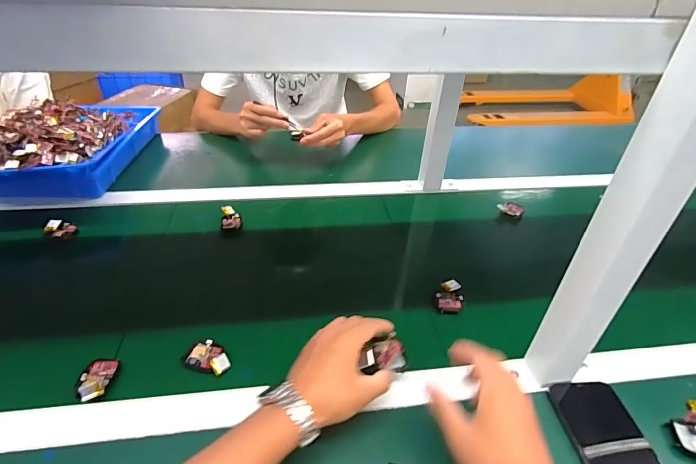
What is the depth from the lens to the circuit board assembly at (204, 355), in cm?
48.5
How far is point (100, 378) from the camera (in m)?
0.450
